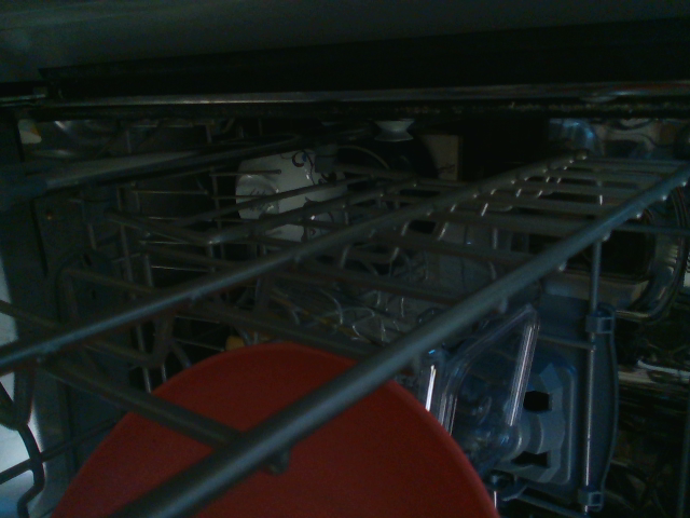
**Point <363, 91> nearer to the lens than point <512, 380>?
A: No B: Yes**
A

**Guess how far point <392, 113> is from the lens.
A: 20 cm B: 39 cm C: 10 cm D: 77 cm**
B

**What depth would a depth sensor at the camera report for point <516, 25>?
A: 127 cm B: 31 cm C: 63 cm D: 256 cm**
B

